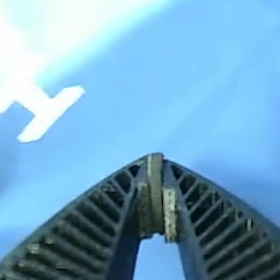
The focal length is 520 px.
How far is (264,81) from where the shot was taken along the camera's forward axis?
165 mm

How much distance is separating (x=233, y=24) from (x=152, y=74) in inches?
1.20

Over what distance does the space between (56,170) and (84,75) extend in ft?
0.10

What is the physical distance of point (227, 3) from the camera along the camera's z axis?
16.0cm

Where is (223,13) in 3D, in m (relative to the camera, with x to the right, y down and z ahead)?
(0.026, -0.040, 0.161)

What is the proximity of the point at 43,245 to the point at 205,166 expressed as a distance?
0.249 feet

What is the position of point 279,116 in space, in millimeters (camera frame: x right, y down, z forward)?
(45, -7, 165)

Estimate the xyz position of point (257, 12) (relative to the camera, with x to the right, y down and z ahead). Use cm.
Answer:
(3.7, -4.0, 16.0)

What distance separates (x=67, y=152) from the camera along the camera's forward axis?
17.5cm

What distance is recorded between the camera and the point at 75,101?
0.572 ft

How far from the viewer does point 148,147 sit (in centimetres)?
16.8

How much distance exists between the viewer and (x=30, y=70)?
17.4 cm

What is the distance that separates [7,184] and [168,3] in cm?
7.9

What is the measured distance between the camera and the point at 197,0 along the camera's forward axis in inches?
6.33

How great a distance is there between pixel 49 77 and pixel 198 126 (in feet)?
0.17

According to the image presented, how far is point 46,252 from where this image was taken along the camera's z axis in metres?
0.10

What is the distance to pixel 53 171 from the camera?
0.18 meters

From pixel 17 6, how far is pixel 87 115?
0.133ft
